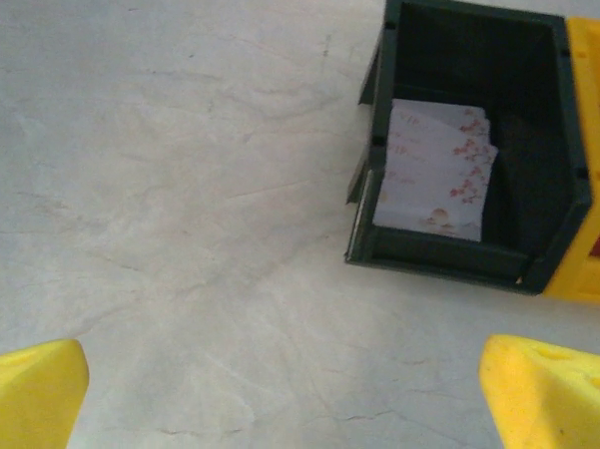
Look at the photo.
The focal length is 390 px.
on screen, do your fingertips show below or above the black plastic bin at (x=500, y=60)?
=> below
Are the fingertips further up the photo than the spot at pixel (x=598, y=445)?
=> yes
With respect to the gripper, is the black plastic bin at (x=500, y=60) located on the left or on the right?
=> right
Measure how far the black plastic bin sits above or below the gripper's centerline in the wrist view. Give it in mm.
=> up 47 mm
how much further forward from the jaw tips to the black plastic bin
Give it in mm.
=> 227 mm
